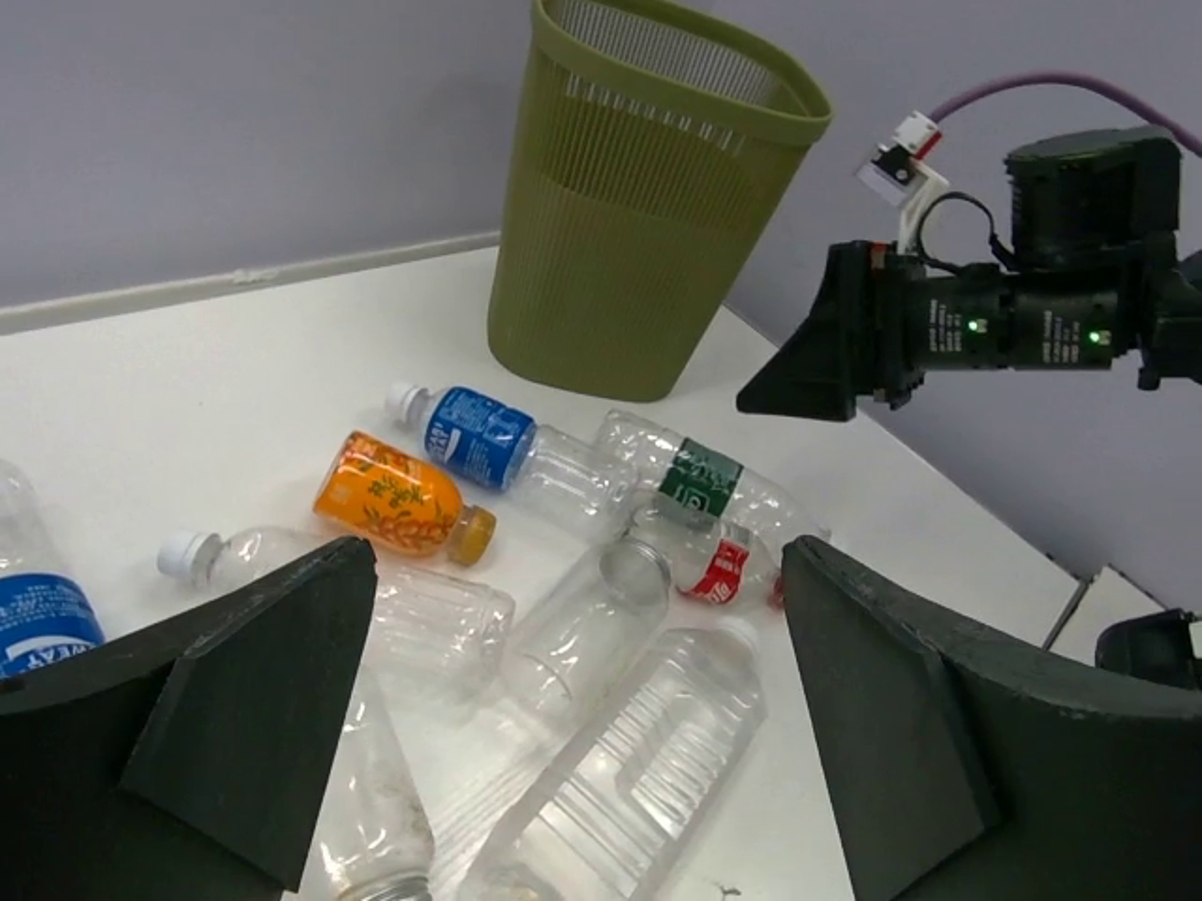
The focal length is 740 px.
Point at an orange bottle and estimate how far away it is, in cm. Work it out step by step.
Pixel: (395, 498)
Edge pixels: (331, 469), (486, 542)
Size in the image = sqrt((486 - 331)^2 + (542 - 469)^2) = 171 px
Actual size: about 11.3 cm
Distance = focal length * actual size / size in the image = 740 * 11.3 / 171 = 48.9 cm
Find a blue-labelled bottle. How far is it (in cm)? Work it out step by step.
Pixel: (577, 487)
Edge pixels: (492, 488), (527, 416)
Size in the image = sqrt((527 - 492)^2 + (488 - 416)^2) = 80 px
Actual size: about 6.2 cm
Distance = focal length * actual size / size in the image = 740 * 6.2 / 80 = 57.4 cm
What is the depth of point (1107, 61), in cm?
64.0
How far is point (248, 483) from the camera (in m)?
0.521
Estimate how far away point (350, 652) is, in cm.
13.3
